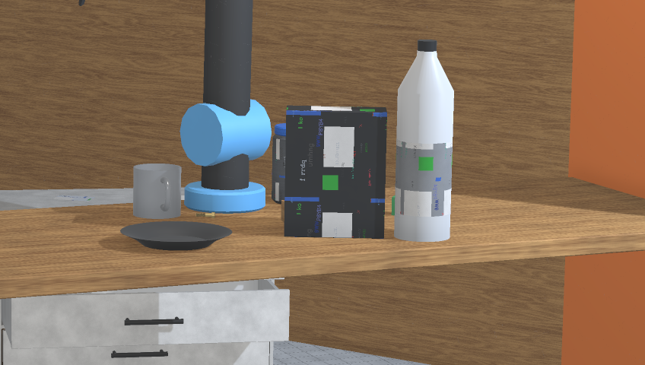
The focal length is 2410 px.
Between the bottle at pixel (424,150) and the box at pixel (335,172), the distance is 0.14 meters.
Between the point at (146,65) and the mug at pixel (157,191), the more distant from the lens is the point at (146,65).
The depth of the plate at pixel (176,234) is 3.75 meters.
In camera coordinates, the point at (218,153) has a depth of 3.95 meters.
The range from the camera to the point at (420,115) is 3.73 meters.
